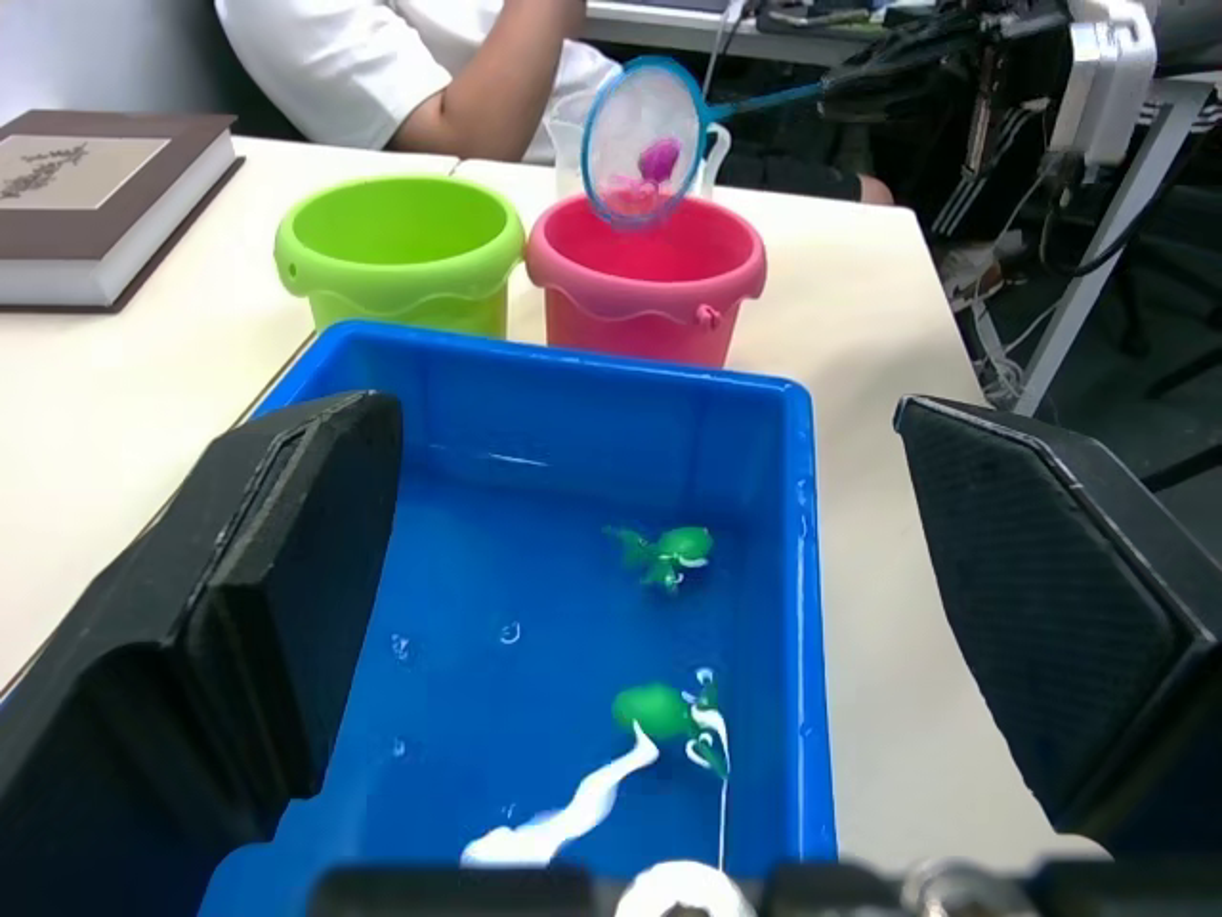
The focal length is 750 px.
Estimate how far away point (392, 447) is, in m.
0.094
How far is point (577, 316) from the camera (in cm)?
35.6
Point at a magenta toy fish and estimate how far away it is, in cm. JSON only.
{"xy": [659, 161], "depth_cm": 37.6}
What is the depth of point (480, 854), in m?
0.216
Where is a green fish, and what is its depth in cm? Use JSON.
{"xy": [684, 549], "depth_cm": 30.0}
